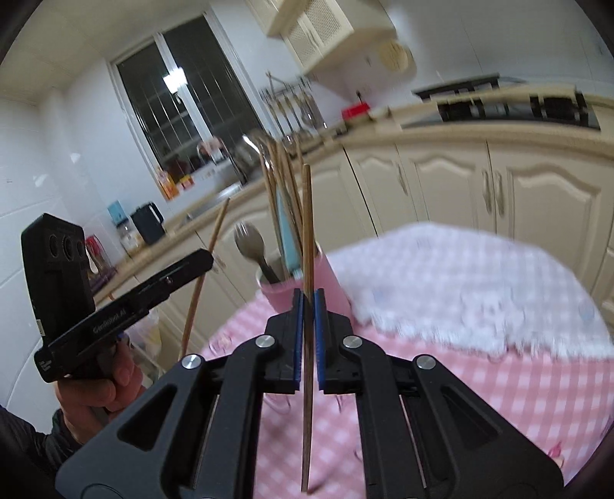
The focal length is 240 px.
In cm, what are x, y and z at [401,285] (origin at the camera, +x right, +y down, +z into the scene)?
(12.3, 6.4, 29.4)

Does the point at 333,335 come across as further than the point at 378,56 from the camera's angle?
No

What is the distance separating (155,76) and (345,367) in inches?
80.50

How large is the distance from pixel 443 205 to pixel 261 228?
82.7 cm

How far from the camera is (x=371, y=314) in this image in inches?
10.65

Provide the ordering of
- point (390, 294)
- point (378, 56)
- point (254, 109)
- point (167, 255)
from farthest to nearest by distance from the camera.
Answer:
point (254, 109) → point (378, 56) → point (167, 255) → point (390, 294)

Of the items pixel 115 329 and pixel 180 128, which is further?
pixel 180 128

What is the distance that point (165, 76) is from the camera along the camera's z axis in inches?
48.15

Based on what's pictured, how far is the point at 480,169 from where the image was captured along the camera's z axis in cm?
54.0

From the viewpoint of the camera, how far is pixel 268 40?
1.336 m

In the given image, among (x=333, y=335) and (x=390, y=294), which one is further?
(x=390, y=294)

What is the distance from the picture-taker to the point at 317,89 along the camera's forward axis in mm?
1588

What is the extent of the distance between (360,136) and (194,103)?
1.227 meters

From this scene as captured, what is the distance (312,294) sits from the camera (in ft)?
0.396

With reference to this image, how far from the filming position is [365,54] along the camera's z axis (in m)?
1.232

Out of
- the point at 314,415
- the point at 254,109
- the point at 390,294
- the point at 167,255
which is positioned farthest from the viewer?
the point at 254,109

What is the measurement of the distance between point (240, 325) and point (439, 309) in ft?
1.010

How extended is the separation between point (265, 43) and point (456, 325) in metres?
1.990

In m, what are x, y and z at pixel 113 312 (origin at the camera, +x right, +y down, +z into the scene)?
(-0.111, 0.043, 0.095)

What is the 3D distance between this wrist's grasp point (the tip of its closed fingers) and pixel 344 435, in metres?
0.153

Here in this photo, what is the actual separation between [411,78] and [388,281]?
135.7 centimetres

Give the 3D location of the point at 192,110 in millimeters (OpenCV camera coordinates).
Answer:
(-850, -912, 1394)

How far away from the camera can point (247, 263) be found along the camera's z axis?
3.848 ft

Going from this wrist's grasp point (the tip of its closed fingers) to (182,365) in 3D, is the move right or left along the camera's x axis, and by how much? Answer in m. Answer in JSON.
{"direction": "left", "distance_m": 0.044}

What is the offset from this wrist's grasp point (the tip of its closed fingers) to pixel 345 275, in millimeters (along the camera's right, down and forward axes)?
(56, 25, 241)

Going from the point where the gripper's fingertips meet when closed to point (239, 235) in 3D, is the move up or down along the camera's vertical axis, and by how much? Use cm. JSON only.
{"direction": "up", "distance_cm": 3.8}

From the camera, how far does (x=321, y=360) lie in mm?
74
